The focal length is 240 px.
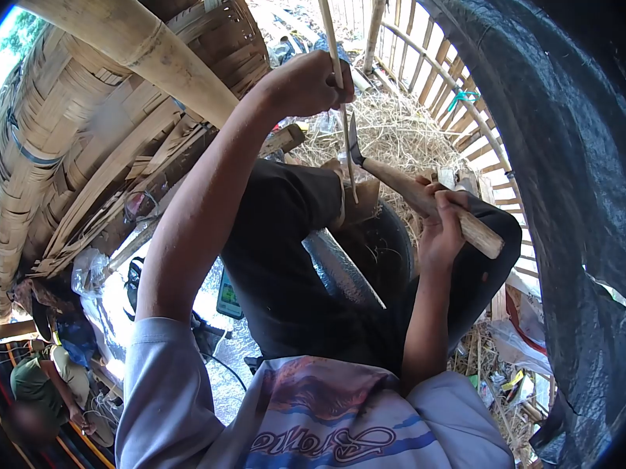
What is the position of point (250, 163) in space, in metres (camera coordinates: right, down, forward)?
(-0.058, -0.065, 0.210)

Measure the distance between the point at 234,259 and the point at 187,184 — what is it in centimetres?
10.7

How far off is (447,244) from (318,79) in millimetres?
241

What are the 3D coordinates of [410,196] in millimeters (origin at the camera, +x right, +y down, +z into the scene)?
(138, -53, 315)

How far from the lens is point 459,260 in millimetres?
337

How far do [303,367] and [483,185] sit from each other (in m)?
0.966

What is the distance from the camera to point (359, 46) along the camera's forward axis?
1156 millimetres

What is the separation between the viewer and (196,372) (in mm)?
179

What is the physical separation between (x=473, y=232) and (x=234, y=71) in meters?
0.541

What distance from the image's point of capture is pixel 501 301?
0.722 m

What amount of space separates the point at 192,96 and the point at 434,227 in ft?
1.521

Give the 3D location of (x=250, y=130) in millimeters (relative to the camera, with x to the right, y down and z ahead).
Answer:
(-51, -86, 181)

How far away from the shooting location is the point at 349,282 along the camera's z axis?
557mm

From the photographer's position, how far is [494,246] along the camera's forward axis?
23.1 cm

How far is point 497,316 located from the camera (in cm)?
70.9

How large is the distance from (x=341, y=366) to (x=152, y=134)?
0.611 meters

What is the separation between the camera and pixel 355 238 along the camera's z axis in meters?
0.810

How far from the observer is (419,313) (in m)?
0.340

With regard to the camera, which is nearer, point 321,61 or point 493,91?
point 321,61

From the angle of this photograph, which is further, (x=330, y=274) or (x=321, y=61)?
(x=330, y=274)
